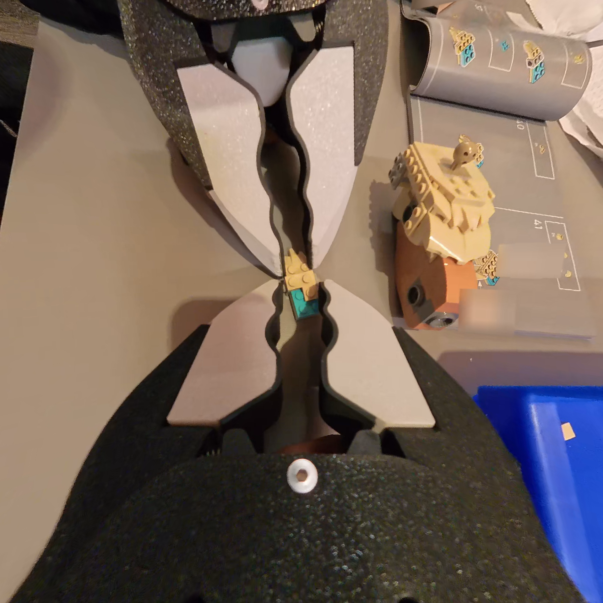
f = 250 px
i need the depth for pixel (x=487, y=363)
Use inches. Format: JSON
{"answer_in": 6.4}
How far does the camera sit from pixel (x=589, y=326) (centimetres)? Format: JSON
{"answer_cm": 17.6}
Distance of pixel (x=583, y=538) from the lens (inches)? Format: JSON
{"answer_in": 3.7}
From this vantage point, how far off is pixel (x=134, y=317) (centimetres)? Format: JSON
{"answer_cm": 13.7}
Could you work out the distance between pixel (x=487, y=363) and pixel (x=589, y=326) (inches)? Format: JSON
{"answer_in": 3.4}
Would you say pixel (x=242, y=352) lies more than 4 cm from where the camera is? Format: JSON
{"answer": true}
